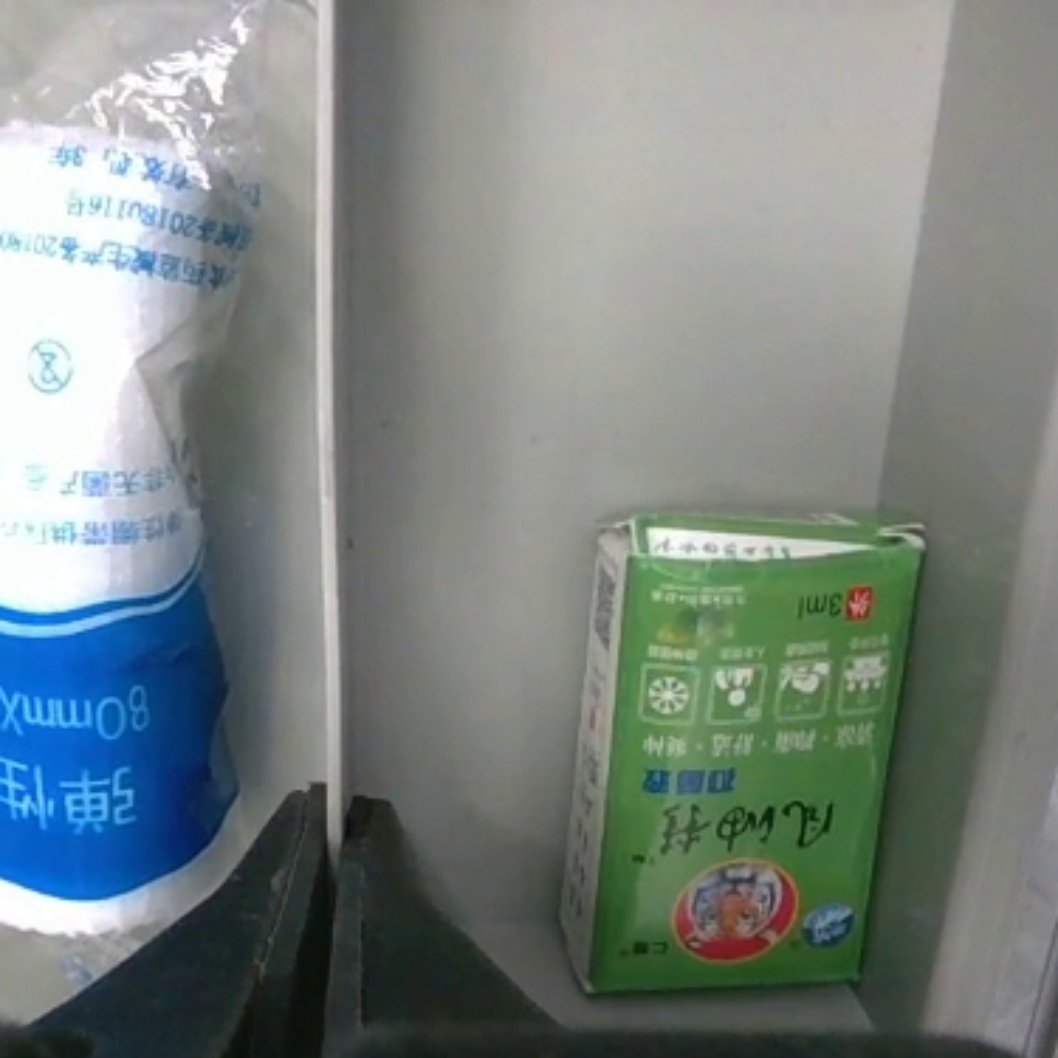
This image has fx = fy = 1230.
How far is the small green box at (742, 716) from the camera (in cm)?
15.1
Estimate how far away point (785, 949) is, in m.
0.150
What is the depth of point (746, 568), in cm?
13.3
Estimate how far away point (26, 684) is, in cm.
12.1
